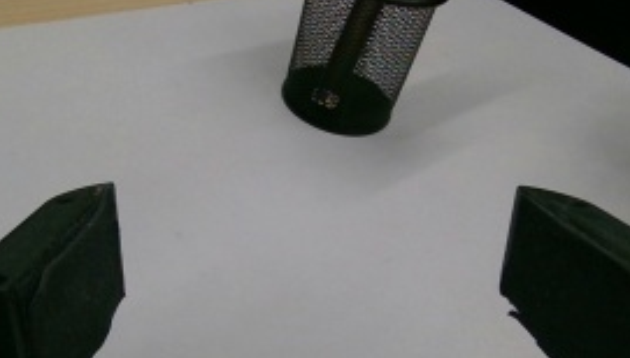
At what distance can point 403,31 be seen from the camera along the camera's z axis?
12.32 inches

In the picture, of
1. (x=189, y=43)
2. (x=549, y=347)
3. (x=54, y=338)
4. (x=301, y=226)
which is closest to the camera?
(x=54, y=338)

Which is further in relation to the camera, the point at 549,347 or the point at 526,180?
the point at 526,180

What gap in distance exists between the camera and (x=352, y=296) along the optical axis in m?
0.252

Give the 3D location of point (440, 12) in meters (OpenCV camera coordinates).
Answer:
(0.137, -0.182, 0.578)

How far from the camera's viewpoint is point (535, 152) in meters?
0.402

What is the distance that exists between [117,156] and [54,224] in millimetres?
218

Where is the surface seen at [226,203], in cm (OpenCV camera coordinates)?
(-5.0, 1.4, 27.9)

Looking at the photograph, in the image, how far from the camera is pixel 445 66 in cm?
47.9

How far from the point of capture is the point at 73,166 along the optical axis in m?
0.271

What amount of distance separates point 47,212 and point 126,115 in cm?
24.8

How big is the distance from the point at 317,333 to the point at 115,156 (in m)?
0.153

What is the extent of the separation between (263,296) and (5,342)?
179 millimetres

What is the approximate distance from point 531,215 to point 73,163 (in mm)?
248

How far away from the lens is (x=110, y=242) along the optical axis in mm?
91

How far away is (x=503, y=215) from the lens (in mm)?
332

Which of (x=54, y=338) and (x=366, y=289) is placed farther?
(x=366, y=289)

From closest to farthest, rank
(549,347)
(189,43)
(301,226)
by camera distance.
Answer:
(549,347), (301,226), (189,43)

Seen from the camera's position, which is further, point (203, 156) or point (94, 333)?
point (203, 156)

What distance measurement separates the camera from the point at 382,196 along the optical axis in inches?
12.48

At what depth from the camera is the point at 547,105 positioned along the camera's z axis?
46.6 centimetres

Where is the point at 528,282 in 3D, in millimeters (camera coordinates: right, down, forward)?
(40, 20, 96)

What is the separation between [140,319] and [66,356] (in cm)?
14.7
